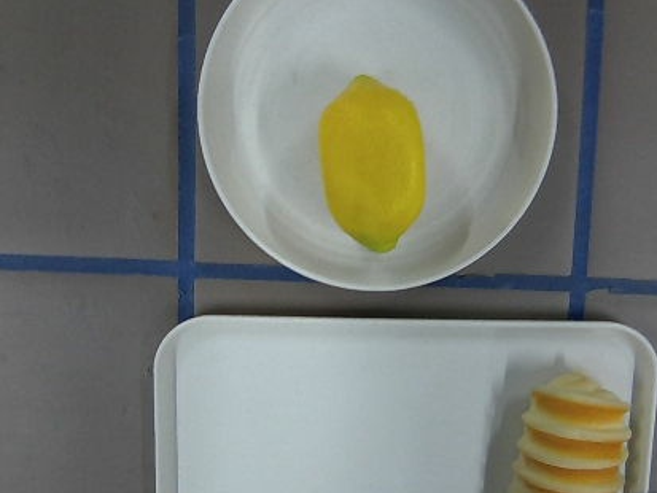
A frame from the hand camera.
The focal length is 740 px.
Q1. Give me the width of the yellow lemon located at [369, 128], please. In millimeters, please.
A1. ~53 mm

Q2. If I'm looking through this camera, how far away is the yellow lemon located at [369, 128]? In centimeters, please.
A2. ~38.0 cm

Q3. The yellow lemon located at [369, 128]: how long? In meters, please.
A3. ~0.094 m

